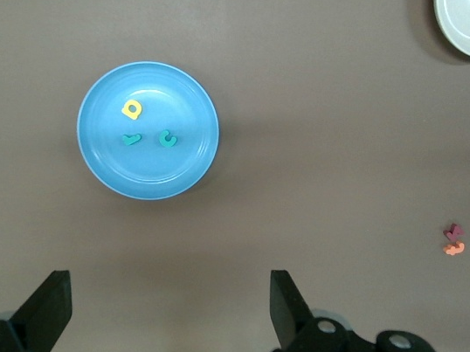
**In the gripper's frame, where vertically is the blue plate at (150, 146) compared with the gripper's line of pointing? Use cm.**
up 3.8

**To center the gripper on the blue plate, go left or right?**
left

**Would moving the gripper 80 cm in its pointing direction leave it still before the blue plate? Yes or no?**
no

